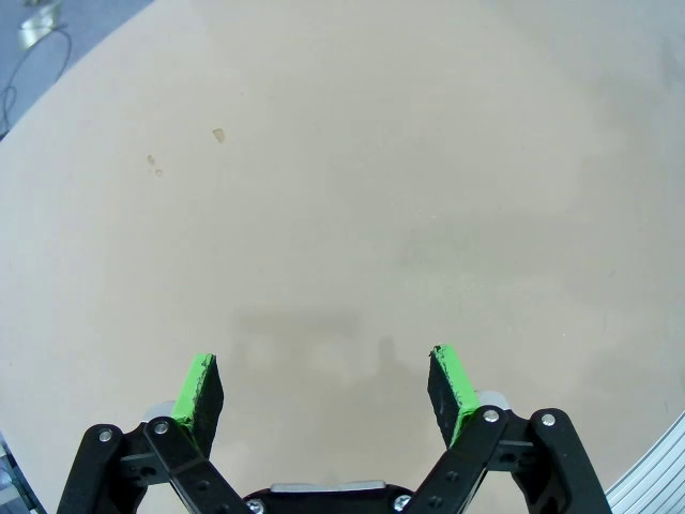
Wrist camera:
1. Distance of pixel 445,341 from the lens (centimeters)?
24.4 cm
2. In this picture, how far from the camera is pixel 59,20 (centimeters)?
30.2 cm
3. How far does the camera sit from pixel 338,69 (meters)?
0.266 m
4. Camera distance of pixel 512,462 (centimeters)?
9.2 cm
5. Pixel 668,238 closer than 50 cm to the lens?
Yes
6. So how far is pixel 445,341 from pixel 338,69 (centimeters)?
21.0 cm
